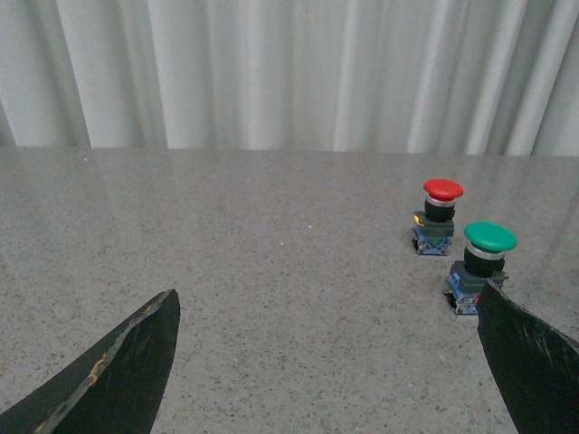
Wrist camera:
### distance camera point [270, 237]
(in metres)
From the lens, point [270, 237] is about 0.416 m away.

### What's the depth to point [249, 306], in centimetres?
The distance from the camera to point [249, 306] is 31.5 cm.

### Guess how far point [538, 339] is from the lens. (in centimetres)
In this image, the depth of point [538, 339] is roughly 7.8 cm.

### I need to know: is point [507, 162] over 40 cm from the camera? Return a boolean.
True

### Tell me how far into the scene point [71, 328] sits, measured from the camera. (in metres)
The estimated depth of point [71, 328] from the camera is 0.290 m.

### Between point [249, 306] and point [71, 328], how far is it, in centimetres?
In the real scene, point [71, 328] and point [249, 306] are separated by 14.4 cm, point to point.

